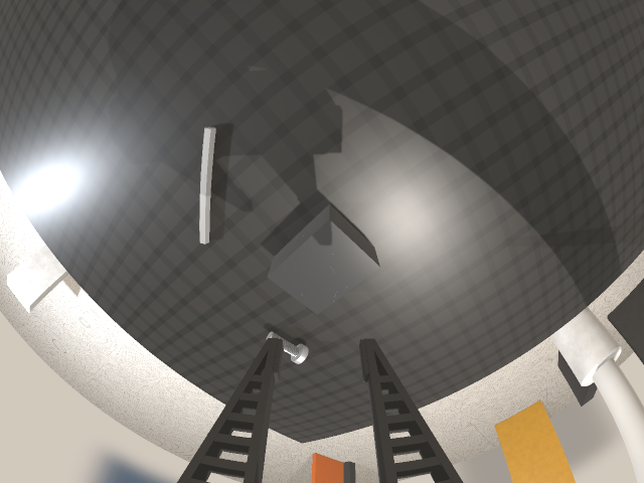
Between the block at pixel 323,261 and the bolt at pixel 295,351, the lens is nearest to the block.
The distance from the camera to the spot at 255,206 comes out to 14.6 cm.
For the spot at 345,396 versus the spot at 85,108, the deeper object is the spot at 345,396.
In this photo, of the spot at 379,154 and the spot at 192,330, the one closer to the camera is the spot at 379,154.
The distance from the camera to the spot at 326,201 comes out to 14.4 cm.
